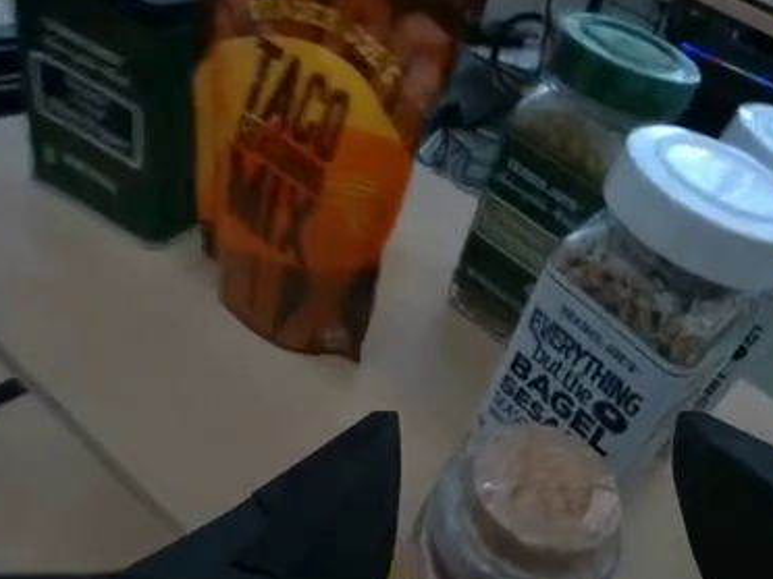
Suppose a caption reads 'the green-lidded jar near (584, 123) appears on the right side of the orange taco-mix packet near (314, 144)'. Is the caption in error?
no
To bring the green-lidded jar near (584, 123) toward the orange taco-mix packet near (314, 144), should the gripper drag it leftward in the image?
yes
